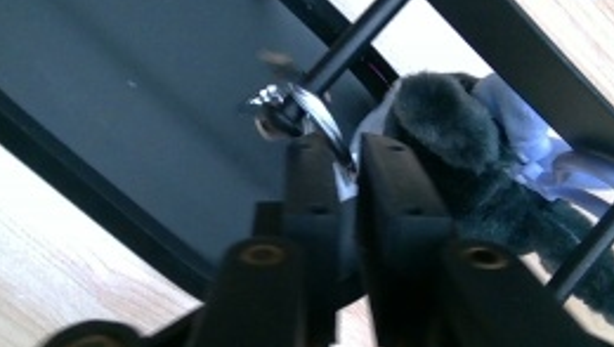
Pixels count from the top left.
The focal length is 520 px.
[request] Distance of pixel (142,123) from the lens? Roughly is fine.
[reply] Roughly 27 cm from the viewpoint.
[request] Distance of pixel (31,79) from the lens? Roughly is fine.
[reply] Roughly 26 cm from the viewpoint.
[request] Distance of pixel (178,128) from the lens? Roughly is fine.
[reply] Roughly 27 cm from the viewpoint.
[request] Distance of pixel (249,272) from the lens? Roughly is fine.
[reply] Roughly 7 cm from the viewpoint.
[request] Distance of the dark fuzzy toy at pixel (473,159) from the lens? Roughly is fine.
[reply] Roughly 14 cm from the viewpoint.
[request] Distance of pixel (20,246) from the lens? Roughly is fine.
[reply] Roughly 27 cm from the viewpoint.
